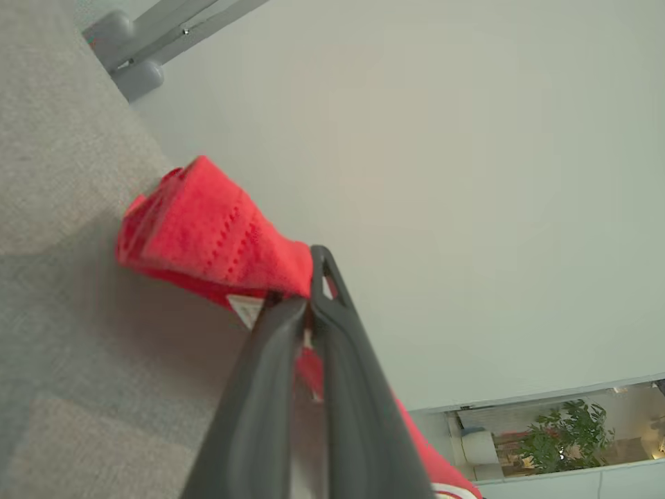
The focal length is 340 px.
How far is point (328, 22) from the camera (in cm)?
40.9
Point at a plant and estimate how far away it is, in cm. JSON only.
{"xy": [567, 441], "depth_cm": 339.5}
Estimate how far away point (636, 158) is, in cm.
43.6
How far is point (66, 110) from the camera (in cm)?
15.9
